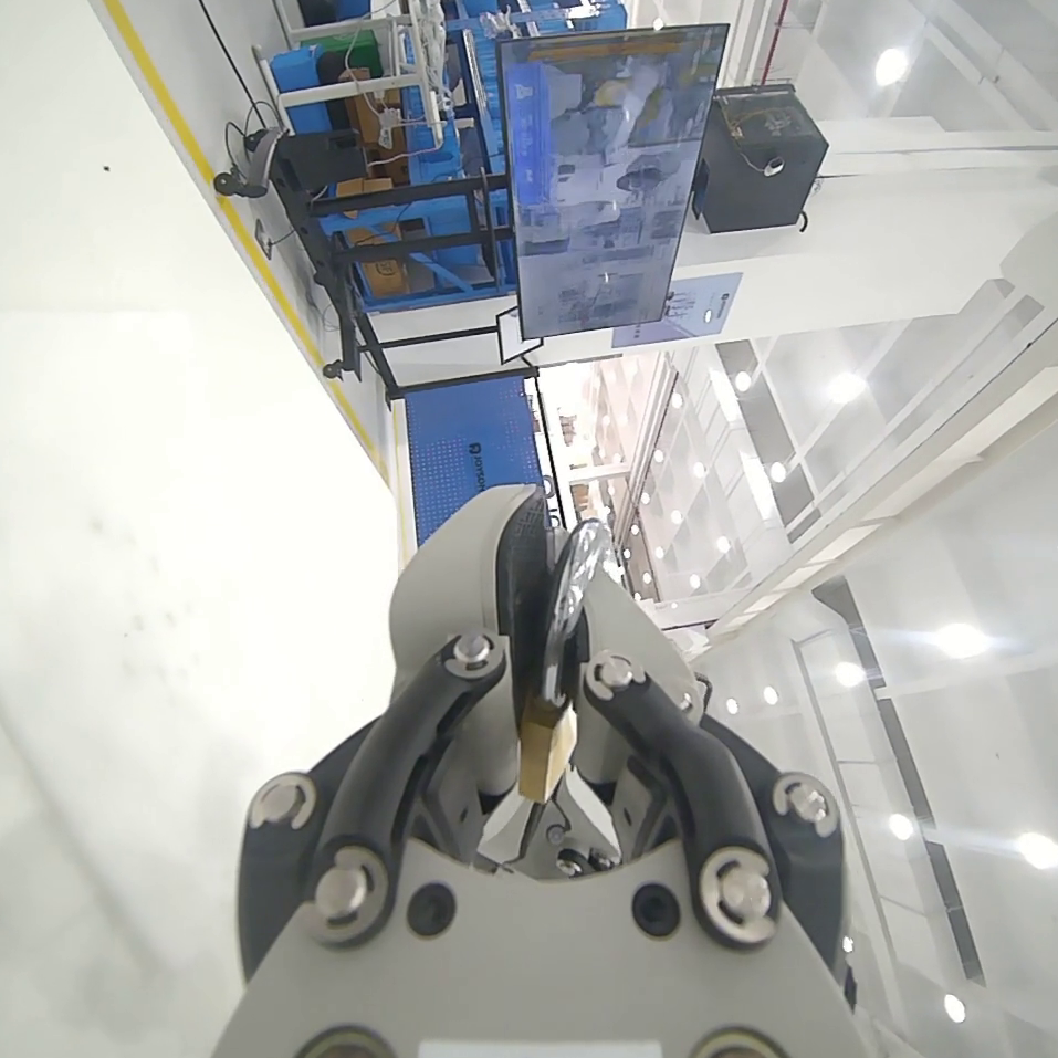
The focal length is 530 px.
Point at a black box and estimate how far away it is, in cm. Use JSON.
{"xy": [758, 161], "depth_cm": 274.4}
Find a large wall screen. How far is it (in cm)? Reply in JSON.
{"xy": [600, 179], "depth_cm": 221.7}
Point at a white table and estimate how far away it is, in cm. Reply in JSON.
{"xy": [33, 622], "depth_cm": 19.6}
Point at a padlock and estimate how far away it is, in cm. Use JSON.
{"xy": [542, 751], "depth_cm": 11.4}
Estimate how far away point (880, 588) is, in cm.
456.0
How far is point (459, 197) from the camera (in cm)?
237.7
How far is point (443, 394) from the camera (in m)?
3.866
